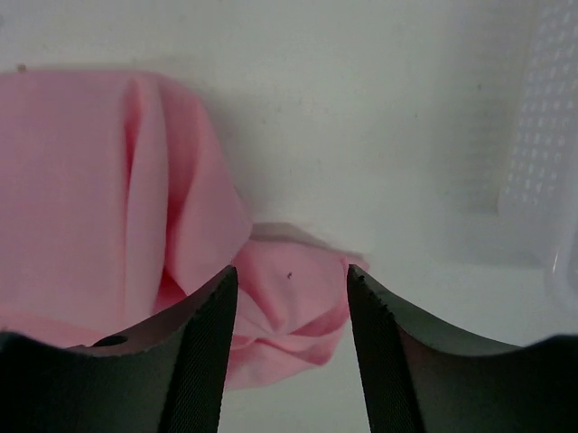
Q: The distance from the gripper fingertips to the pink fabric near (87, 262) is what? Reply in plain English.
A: Estimated at 19.4 centimeters.
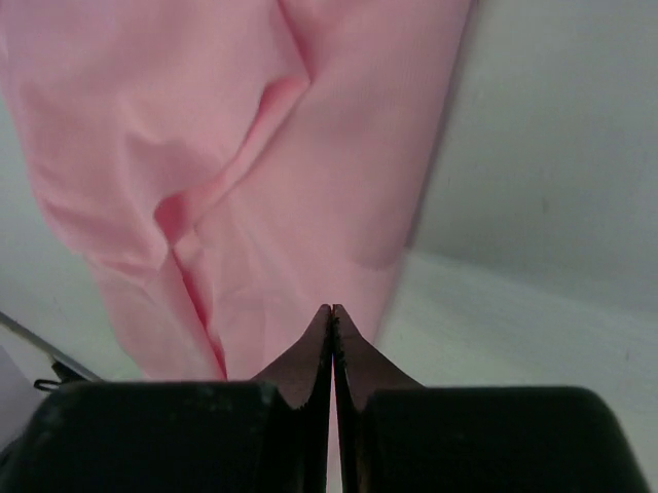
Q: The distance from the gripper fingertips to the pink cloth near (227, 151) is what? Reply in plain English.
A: Estimated at 7.5 centimeters.
